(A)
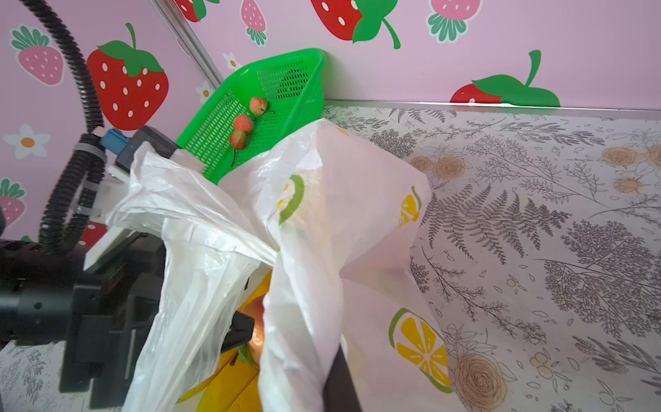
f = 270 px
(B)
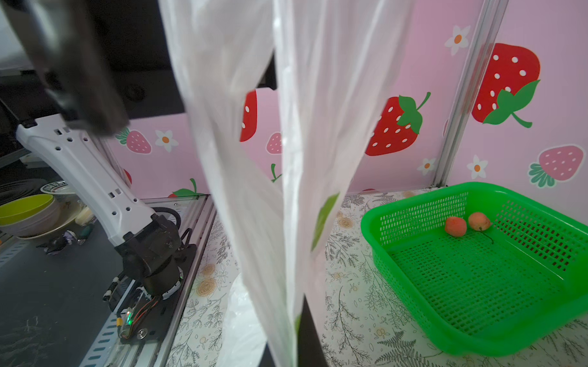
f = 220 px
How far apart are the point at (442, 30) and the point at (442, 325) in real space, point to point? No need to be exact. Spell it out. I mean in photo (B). twenty-four inches
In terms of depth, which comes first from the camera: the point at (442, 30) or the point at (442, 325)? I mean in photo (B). the point at (442, 325)
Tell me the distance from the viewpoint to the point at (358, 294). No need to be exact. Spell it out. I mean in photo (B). sixteen inches
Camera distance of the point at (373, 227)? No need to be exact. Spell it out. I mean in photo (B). eighteen inches
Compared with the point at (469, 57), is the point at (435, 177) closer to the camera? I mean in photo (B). no
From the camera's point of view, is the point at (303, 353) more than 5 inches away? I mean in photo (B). no
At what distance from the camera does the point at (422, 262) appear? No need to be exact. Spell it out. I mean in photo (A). thirteen inches
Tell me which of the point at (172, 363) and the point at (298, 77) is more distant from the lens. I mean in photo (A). the point at (298, 77)
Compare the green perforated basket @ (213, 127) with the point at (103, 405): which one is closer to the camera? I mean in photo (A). the point at (103, 405)
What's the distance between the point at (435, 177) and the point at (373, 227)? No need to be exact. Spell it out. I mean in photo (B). seventeen inches
